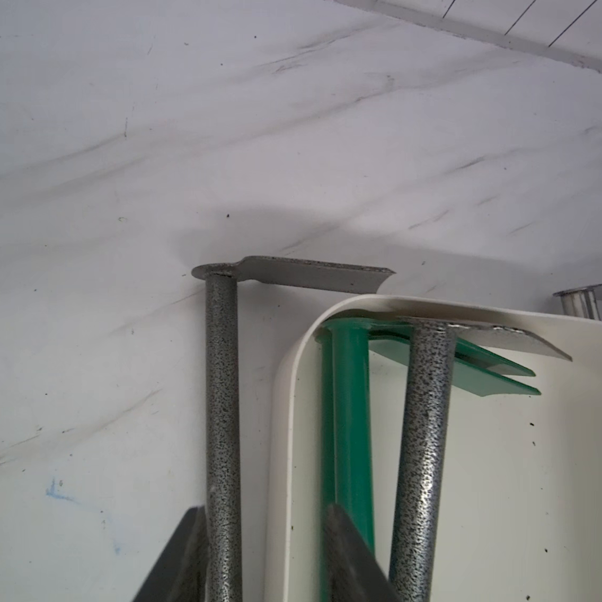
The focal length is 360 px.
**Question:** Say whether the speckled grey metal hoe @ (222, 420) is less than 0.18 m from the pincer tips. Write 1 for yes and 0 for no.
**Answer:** 1

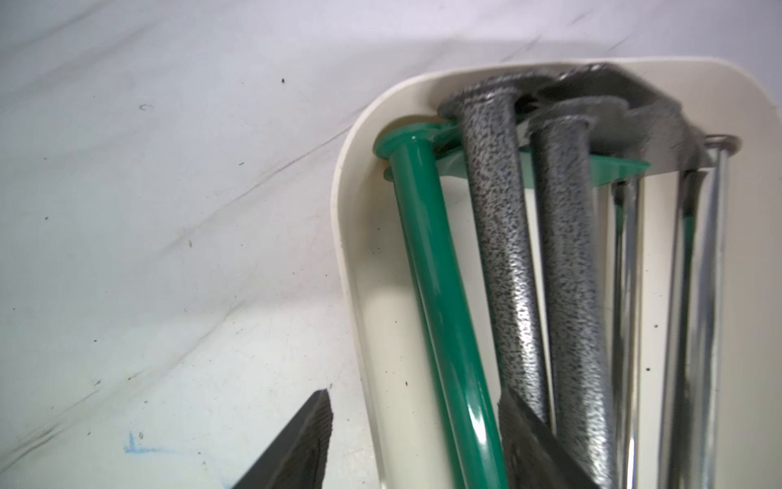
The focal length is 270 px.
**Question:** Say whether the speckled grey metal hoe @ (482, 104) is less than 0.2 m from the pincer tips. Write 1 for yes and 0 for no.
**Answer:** 1

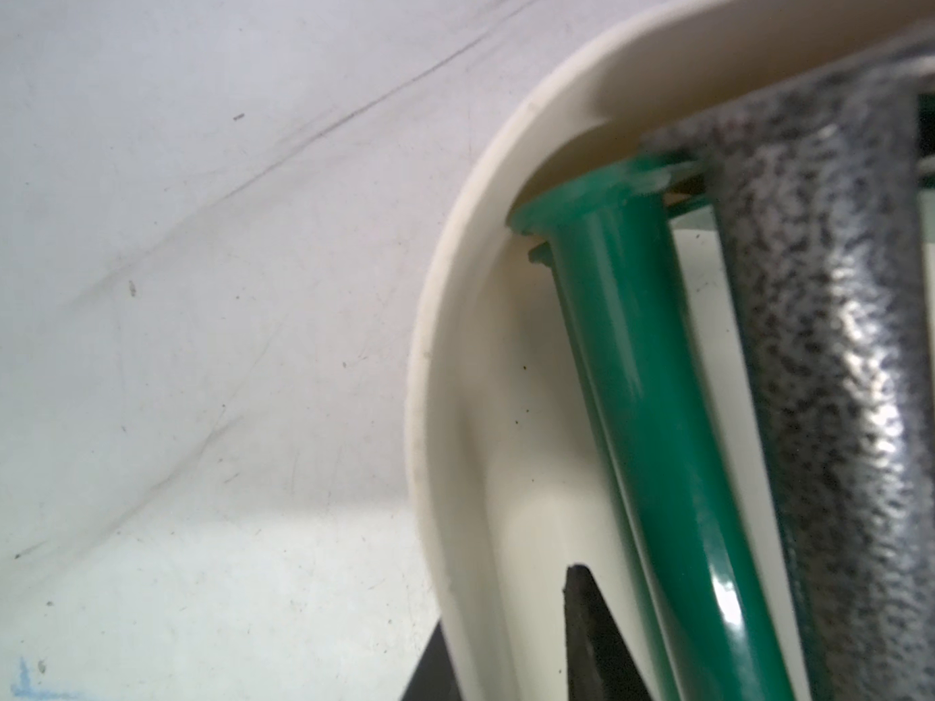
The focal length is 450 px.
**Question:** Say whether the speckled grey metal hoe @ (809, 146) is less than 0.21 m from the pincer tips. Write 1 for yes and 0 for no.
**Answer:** 1

